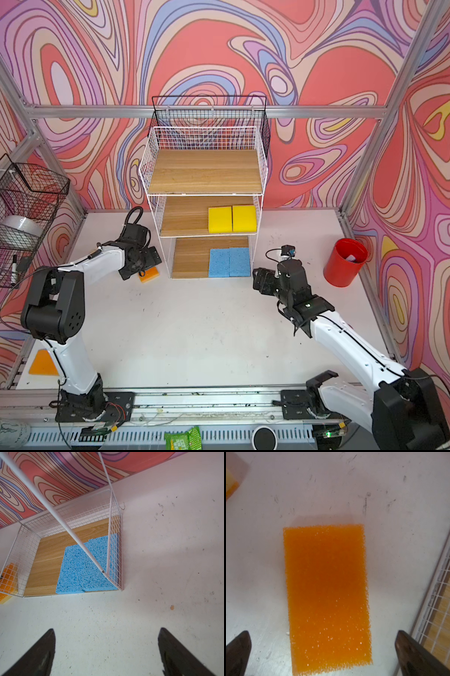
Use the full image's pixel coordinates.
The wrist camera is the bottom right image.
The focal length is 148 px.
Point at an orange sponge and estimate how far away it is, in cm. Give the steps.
Pixel: (327, 595)
Endpoints: (323, 525), (332, 670)
Size in pixels = √((332 − 323)² + (670 − 525)²) = 145 px
Actual size ≈ 11.7 cm
Depth = focal length × actual size ÷ size in pixels = 148 × 11.7 ÷ 145 = 11.9 cm
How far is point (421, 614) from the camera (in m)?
0.15
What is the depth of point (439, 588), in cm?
15.2
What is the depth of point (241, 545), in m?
0.13
